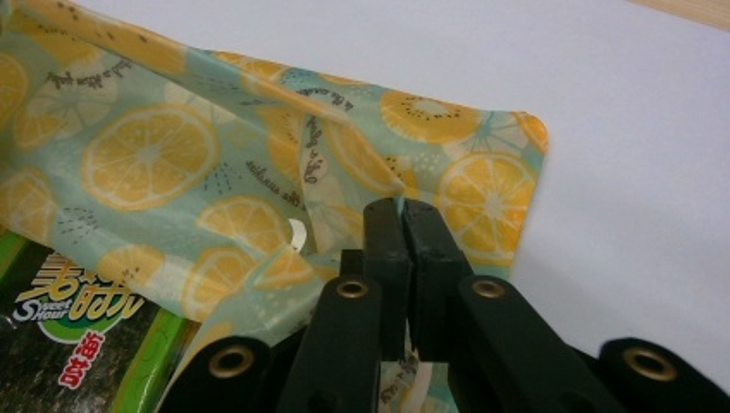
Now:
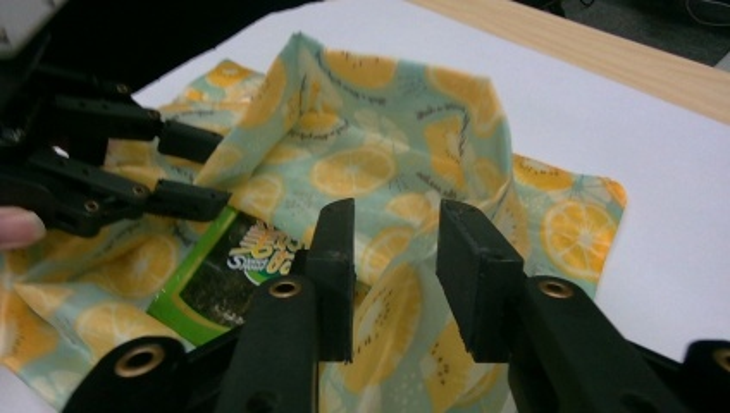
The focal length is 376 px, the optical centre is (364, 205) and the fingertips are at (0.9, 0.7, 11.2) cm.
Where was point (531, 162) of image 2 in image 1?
[423, 103]
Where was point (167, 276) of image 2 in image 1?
out of view
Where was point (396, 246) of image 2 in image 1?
[231, 268]
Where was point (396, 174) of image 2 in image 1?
[216, 163]
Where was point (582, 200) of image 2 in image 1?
[489, 150]
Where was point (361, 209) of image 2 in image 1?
[167, 225]
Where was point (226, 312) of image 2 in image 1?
[14, 388]
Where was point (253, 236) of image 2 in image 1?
[51, 268]
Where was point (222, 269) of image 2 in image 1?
[11, 323]
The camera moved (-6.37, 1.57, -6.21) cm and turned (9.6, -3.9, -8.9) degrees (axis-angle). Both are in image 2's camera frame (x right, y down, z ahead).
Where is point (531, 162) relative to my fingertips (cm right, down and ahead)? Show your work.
Match in image 1: (423, 103)
Lens distortion: small
With the camera's turn undone = (423, 103) rotated by (-9.6, 3.9, 8.9) degrees = (458, 179)
Parallax in x = 458 − 531 = -73 px
Pixels from centre = 458 − 364 = 94 px
Depth = (focal length × move right − pixels from centre × move ahead) / parallax = (376 × (-6.37) − 94 × (-6.21)) / (-73) = (-2395.12 − (-583.74)) / (-73) = -1811.38 / (-73) = 24.8 cm
Right of the camera = (x − centre x) × depth / focal length = (531 − 364) × 24.8 / 376 = 11.0 cm
Down from the camera = (y − centre y) × depth / focal length = (162 − 205) × 24.8 / 376 = -2.8 cm
From the fingertips = (right, down, depth) − fingertips = (11.0, -2.8, 24.8) − (0.9, 0.7, 11.2) = (10.1, -3.5, 13.6) cm
Between the fingers? no
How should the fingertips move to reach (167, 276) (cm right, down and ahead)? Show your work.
Match in image 1: out of view, so can't triangulate
Estimated depth ≈ 23.3 cm
Right of the camera = (x − centre x) × depth / focal length = (167 − 364) × 23.3 / 376 = -12.2 cm
Down from the camera = (y − centre y) × depth / focal length = (276 − 205) × 23.3 / 376 = 4.4 cm
From the fingertips = (right, down, depth) − fingertips = (-12.2, 4.4, 23.3) − (0.9, 0.7, 11.2) = (-13.1, 3.7, 12.1) cm
Between the fingers? no
